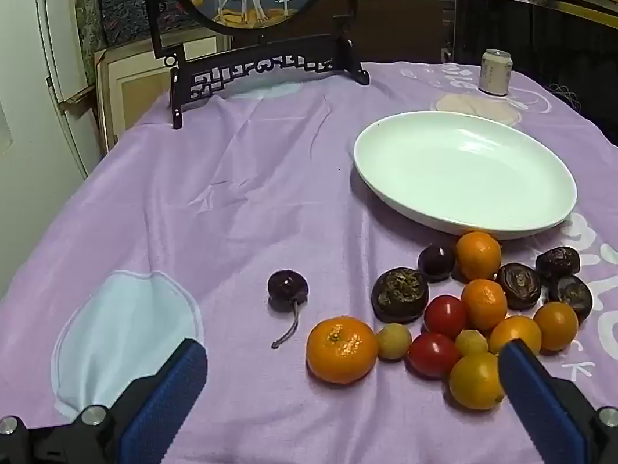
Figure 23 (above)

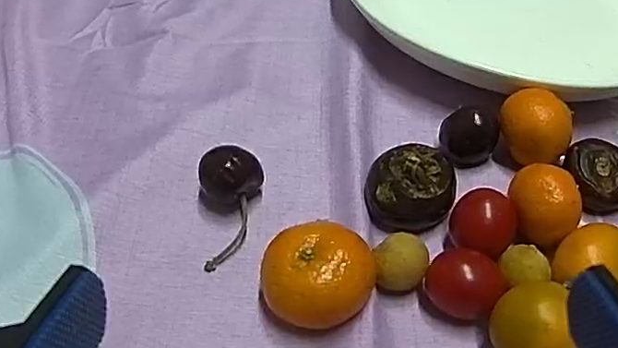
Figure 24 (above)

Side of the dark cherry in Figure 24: right.
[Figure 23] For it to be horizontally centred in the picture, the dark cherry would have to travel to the left.
